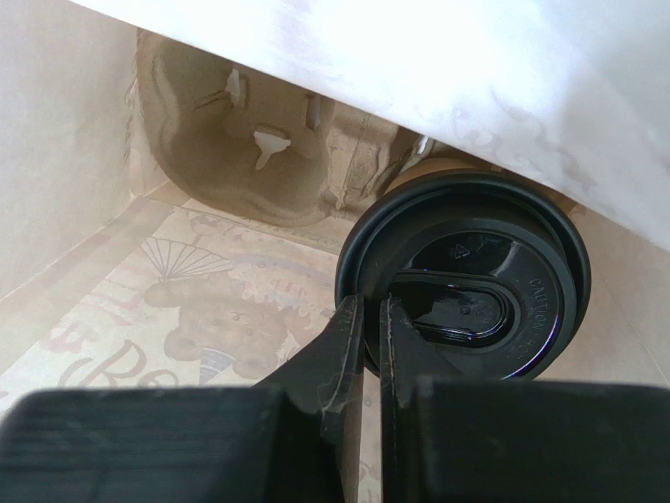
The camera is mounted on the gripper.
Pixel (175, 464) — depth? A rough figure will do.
about 3 cm
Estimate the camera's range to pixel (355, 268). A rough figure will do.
about 15 cm
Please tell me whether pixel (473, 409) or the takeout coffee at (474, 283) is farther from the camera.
the takeout coffee at (474, 283)
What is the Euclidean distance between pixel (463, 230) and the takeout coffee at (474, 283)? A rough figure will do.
about 2 cm
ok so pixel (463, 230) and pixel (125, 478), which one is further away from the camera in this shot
pixel (463, 230)
